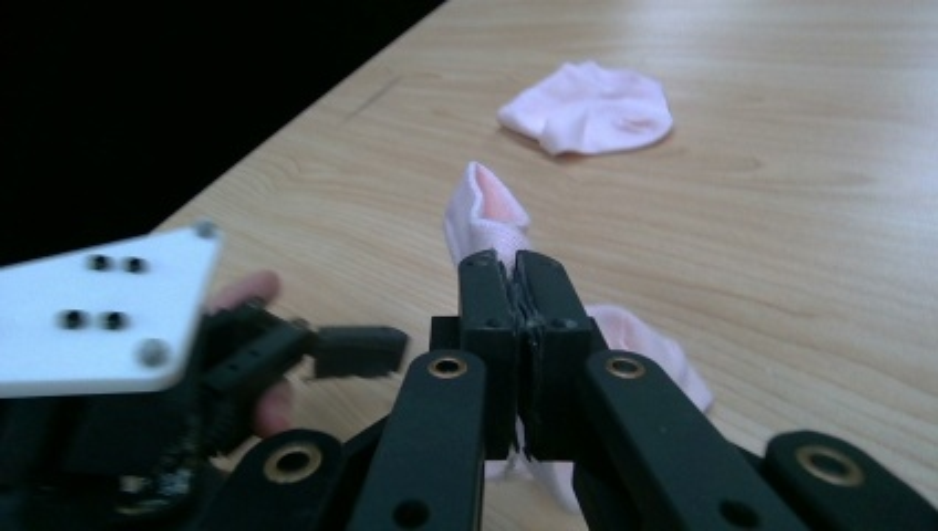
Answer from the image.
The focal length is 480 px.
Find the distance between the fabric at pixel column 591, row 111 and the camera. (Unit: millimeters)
330 mm
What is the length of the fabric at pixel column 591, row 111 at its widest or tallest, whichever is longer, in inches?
4 in
